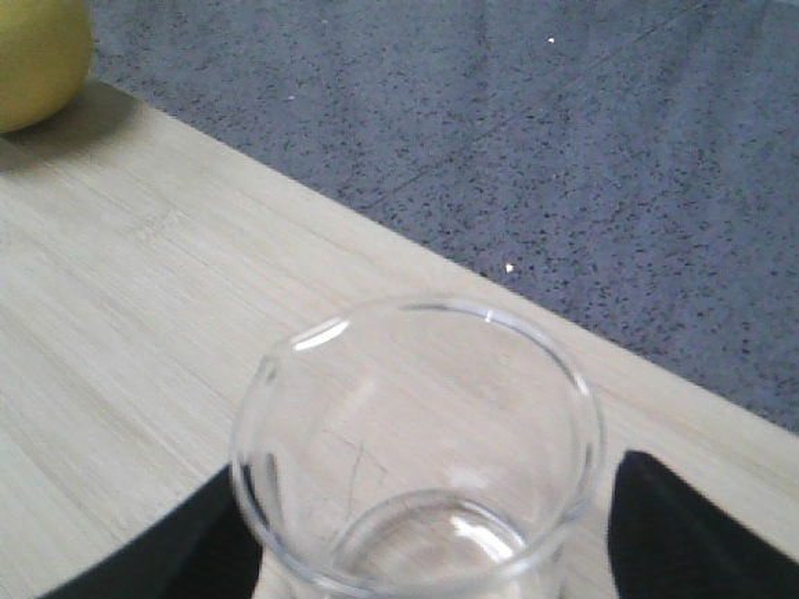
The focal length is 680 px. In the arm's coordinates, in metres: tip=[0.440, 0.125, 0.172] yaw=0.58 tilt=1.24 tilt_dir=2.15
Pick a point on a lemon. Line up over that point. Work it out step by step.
Lemon: at (45, 33)
Going straight down, the gripper lands at: (456, 567)
Error right in the picture ≈ -0.134 m
Error up in the picture ≈ 0.179 m
Picture right, in the arm's axes = (cos(yaw), sin(yaw)) = (cos(0.58), sin(0.58)) = (0.836, 0.548)
Picture up, in the arm's axes = (-sin(yaw), cos(yaw)) = (-0.548, 0.836)
Move = error right × picture right + error up × picture up = -0.134 × (0.836, 0.548) + 0.179 × (-0.548, 0.836) = (-0.210, 0.076) m
New position = tip + move = (0.440, 0.125) + (-0.210, 0.076) = (0.230, 0.201) m
Length of the move = √((-0.210)² + 0.076²) = 0.223 m
Lined up already (within 0.02 m)? 0.223 ≥ 0.02, so no
